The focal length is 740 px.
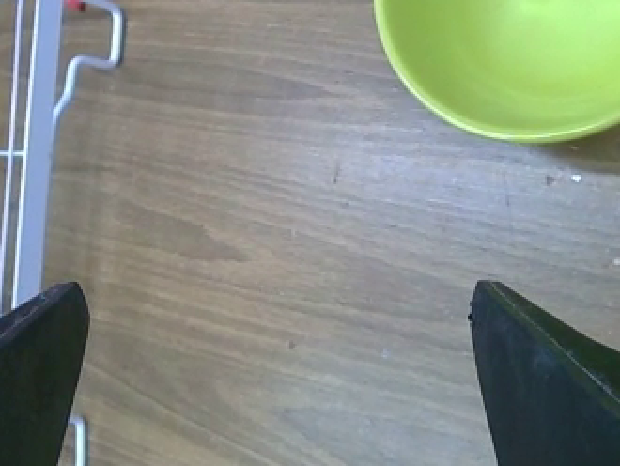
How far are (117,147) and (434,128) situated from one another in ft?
0.595

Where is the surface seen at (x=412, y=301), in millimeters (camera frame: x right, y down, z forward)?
(41, 27, 300)

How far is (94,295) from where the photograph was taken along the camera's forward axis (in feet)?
1.309

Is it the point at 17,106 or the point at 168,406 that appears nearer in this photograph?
the point at 168,406

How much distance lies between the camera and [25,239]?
34.9 centimetres

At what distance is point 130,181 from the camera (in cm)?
38.7

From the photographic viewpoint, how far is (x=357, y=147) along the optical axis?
0.315 metres

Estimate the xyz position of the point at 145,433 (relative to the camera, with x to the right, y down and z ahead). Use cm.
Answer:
(-8.3, 10.1, 37.6)

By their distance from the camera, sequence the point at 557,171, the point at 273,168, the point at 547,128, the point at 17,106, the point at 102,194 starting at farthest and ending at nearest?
the point at 17,106, the point at 102,194, the point at 273,168, the point at 557,171, the point at 547,128

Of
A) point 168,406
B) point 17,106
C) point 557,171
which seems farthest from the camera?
point 17,106

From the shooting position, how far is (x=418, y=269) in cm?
29.8

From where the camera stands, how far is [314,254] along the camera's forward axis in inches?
12.78

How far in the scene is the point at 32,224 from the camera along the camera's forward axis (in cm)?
35.2

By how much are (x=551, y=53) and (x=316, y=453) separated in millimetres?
190

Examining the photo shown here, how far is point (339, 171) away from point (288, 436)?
119 mm

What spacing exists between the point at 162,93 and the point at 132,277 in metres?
0.096

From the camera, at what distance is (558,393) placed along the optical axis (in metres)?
0.098

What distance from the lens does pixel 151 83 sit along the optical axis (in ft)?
1.251

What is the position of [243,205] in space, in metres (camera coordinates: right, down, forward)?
(-0.031, -0.013, 0.347)

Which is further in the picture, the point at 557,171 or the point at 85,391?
the point at 85,391

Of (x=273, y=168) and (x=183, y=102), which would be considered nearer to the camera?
(x=273, y=168)

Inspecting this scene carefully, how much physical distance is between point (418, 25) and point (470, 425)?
15.1 centimetres

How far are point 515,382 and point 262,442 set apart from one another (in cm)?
23.6
